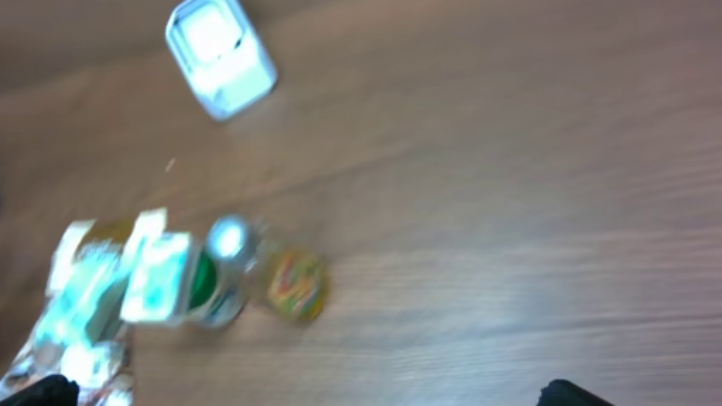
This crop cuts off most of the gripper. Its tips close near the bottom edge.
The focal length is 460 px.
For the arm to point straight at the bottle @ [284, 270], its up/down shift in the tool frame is 11 cm down.
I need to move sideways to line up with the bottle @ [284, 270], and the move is 3 cm to the left.
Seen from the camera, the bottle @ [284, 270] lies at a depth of 37 cm.
